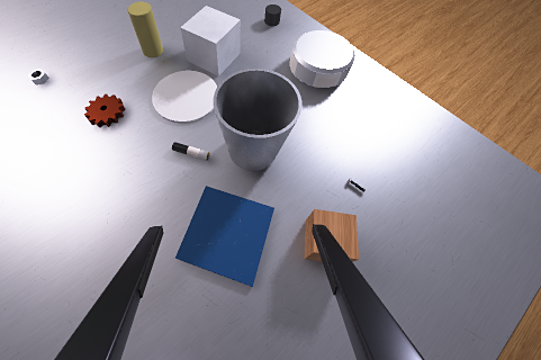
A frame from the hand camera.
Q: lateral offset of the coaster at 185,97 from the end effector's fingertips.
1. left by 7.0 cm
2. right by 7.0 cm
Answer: 1.
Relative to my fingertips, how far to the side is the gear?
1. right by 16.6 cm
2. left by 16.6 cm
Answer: 2.
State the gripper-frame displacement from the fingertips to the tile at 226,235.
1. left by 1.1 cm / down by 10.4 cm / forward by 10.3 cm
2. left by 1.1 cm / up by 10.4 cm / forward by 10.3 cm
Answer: 1.
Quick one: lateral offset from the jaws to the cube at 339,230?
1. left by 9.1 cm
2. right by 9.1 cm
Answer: 2.
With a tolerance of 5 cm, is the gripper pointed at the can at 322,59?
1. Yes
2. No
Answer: 2.
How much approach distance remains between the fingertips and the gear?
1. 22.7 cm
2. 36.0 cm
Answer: 1.
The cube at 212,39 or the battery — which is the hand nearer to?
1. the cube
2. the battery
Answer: 2.
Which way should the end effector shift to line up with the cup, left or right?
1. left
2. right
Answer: 2.
